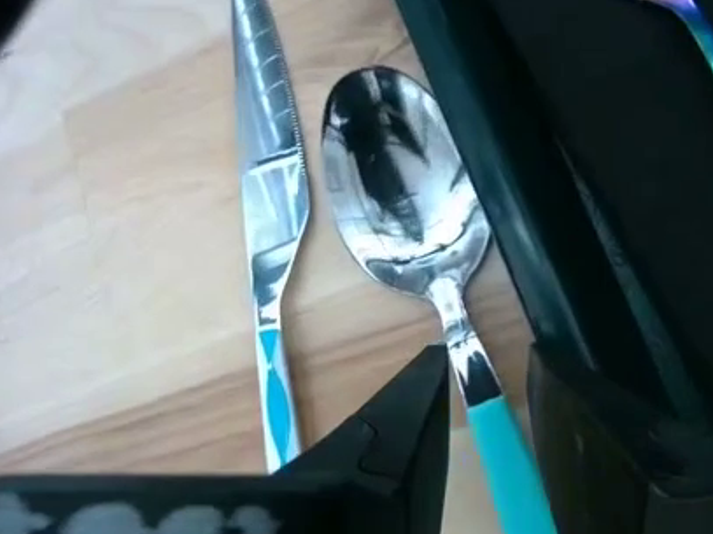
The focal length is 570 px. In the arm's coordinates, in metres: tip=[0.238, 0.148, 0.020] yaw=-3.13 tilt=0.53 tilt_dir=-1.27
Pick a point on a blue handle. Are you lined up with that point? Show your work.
Blue handle: pixel (510, 468)
Going straight down, the gripper lands at: (504, 367)
Offset right in the picture ≈ 0.001 m
Offset up in the picture ≈ -0.023 m
Picture right, in the arm's axes = (cos(yaw), sin(yaw)) = (cos(-3.13), sin(-3.13)) = (-1.000, -0.012)
Picture up, in the arm's axes = (-sin(yaw), cos(yaw)) = (0.012, -1.000)
Move = offset right × picture right + offset up × picture up = 0.001 × (-1.000, -0.012) + (-0.023) × (0.012, -1.000) = (-0.001, 0.023) m
Goal = tip + move = (0.238, 0.148) + (-0.001, 0.023) = (0.237, 0.171) m
Distance to move = √((-0.001)² + 0.023²) = 0.023 m
Lined up (within 0.02 m)? 0.023 ≥ 0.02, so no
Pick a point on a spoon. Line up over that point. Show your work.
Spoon: pixel (412, 224)
Going straight down, the gripper lands at: (504, 367)
Offset right in the picture ≈ -0.023 m
Offset up in the picture ≈ 0.035 m
Picture right, in the arm's axes = (cos(yaw), sin(yaw)) = (cos(-3.13), sin(-3.13)) = (-1.000, -0.012)
Picture up, in the arm's axes = (-sin(yaw), cos(yaw)) = (0.012, -1.000)
Move = offset right × picture right + offset up × picture up = -0.023 × (-1.000, -0.012) + 0.035 × (0.012, -1.000) = (0.023, -0.035) m
Goal = tip + move = (0.238, 0.148) + (0.023, -0.035) = (0.261, 0.113) m
Distance to move = √(0.023² + (-0.035)²) = 0.042 m
Lined up before the move (within 0.02 m)? 0.042 ≥ 0.02, so no
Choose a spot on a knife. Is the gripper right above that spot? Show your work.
Knife: pixel (272, 151)
Going straight down, the gripper lands at: (504, 367)
Offset right in the picture ≈ -0.063 m
Offset up in the picture ≈ 0.059 m
Picture right, in the arm's axes = (cos(yaw), sin(yaw)) = (cos(-3.13), sin(-3.13)) = (-1.000, -0.012)
Picture up, in the arm's axes = (-sin(yaw), cos(yaw)) = (0.012, -1.000)
Move = offset right × picture right + offset up × picture up = -0.063 × (-1.000, -0.012) + 0.059 × (0.012, -1.000) = (0.064, -0.058) m
Goal = tip + move = (0.238, 0.148) + (0.064, -0.058) = (0.302, 0.090) m
Distance to move = √(0.064² + (-0.058)²) = 0.086 m
Lined up (within 0.02 m)? 0.086 ≥ 0.02, so no
